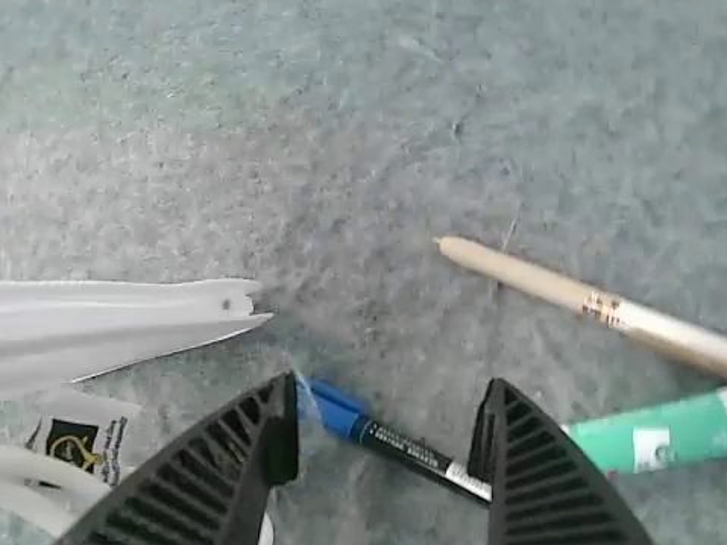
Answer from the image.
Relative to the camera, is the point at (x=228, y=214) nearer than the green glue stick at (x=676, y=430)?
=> nope
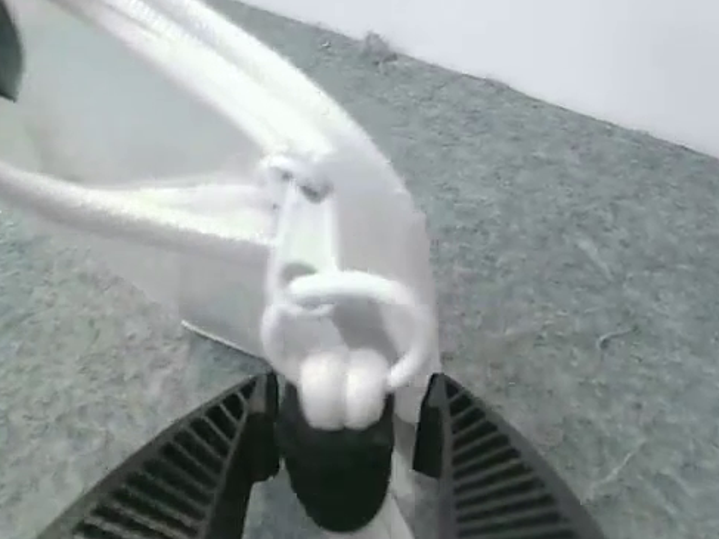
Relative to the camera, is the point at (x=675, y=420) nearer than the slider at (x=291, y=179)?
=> nope
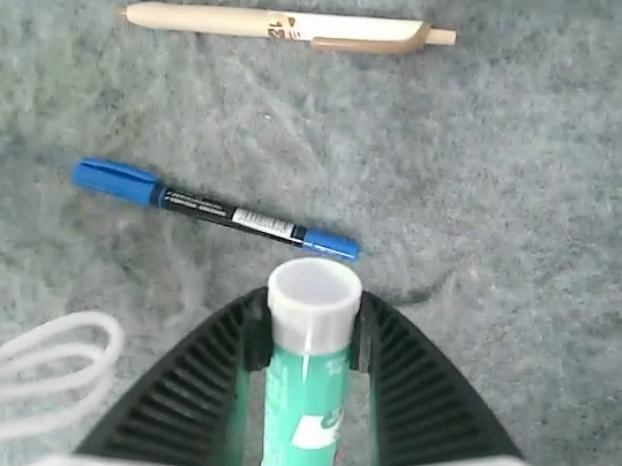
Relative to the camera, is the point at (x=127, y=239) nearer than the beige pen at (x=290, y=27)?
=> nope
